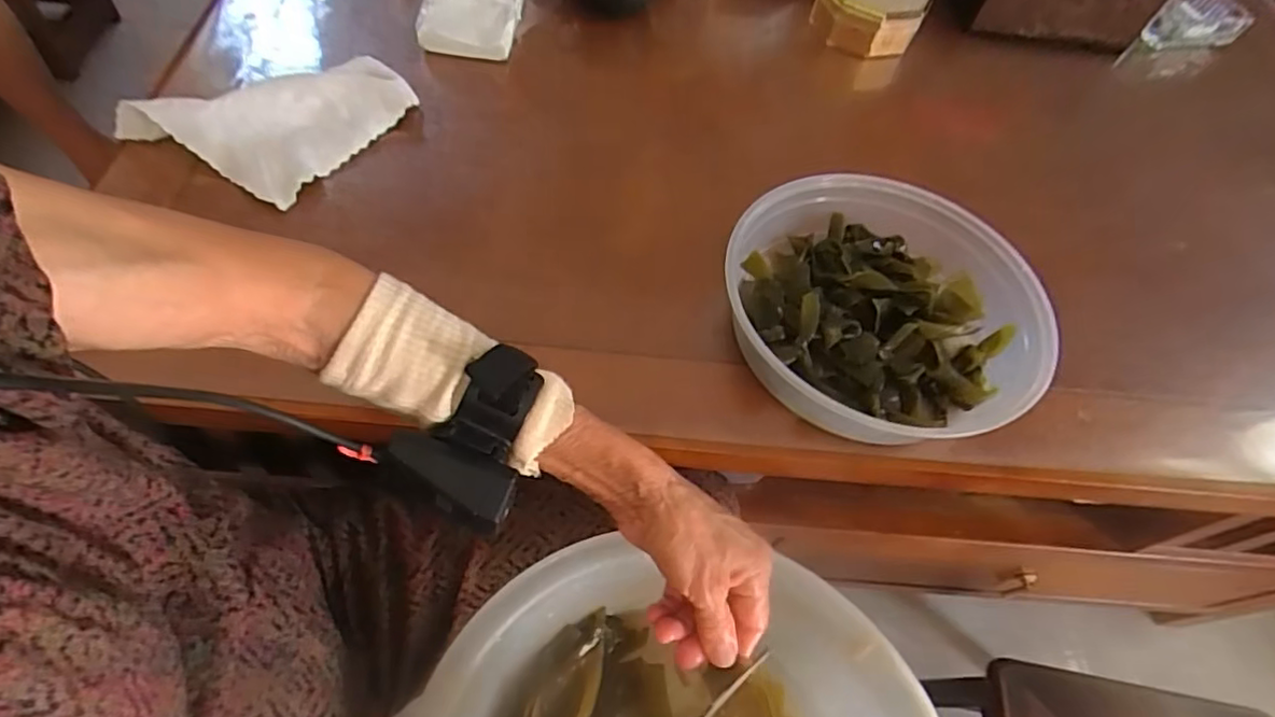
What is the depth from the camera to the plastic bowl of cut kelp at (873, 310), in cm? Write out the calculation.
Opposite edges: (730, 312), (1054, 312)
True span across the view ≈ 25.8 cm
Span in pixels = 1054 − 730 = 324 px
Focal length ≈ 640 px
Depth = focal length × true span / span in pixels = 640 × 25.8 / 324 = 51.0 cm
